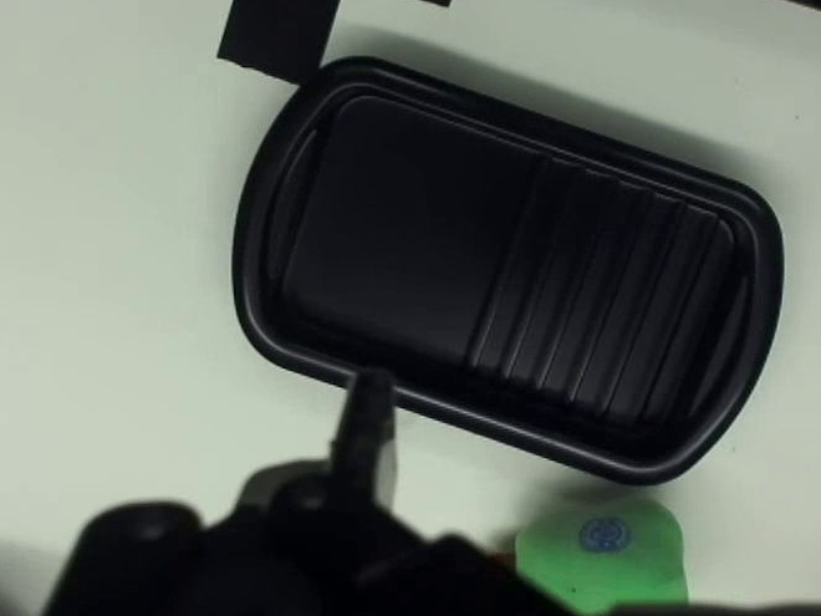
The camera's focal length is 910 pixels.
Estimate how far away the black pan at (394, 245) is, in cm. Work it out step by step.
True size ≈ 26.4 cm
Opposite edges: (244, 184), (765, 362)
Size in the image = √((765 − 244)² + (362 − 184)²) = 551 px
Distance = focal length × true size / size in the image = 910 × 26.4 / 551 = 43.6 cm
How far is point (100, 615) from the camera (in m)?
0.093
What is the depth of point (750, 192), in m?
0.433
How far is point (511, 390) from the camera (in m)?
0.470
